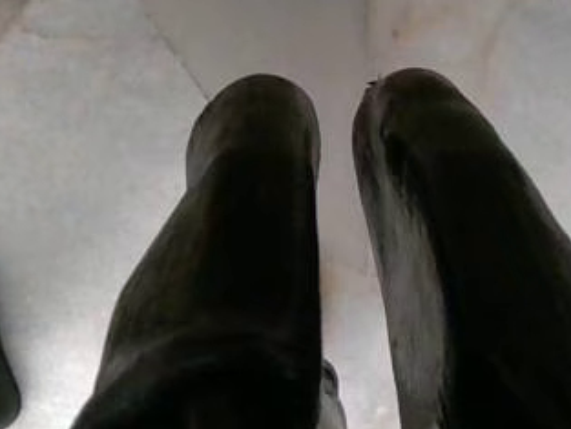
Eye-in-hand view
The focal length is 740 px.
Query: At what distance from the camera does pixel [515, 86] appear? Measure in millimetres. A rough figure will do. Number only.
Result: 627
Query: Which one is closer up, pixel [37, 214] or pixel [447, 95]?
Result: pixel [447, 95]
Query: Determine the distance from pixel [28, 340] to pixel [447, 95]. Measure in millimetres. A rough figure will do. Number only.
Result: 618
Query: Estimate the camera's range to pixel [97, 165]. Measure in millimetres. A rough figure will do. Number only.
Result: 638
